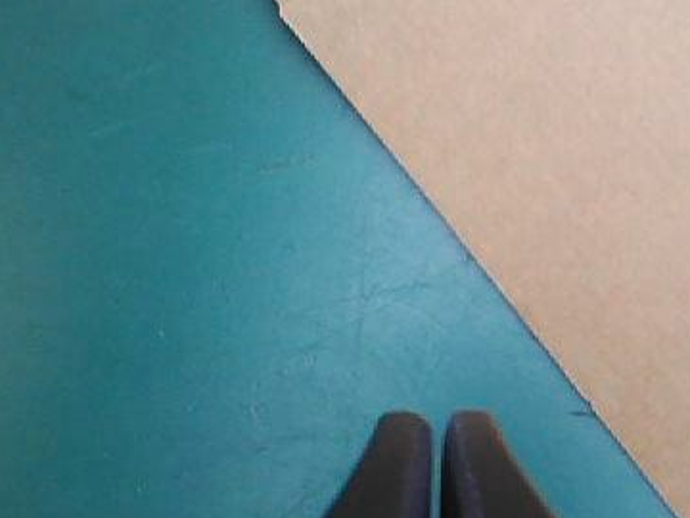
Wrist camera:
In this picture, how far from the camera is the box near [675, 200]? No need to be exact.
26 centimeters
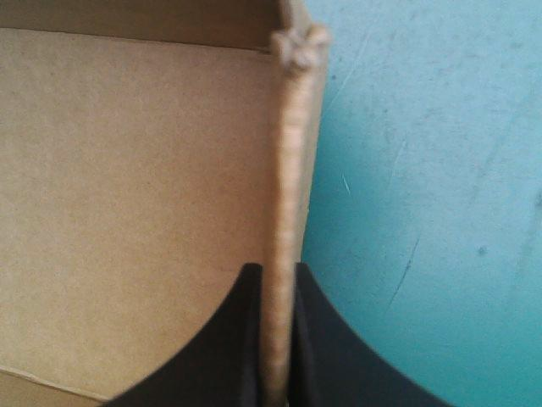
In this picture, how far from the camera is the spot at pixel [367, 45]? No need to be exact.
21 centimeters
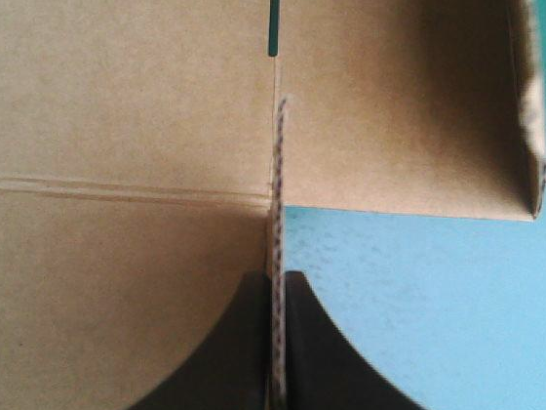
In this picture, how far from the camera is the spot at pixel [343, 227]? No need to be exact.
29 centimeters
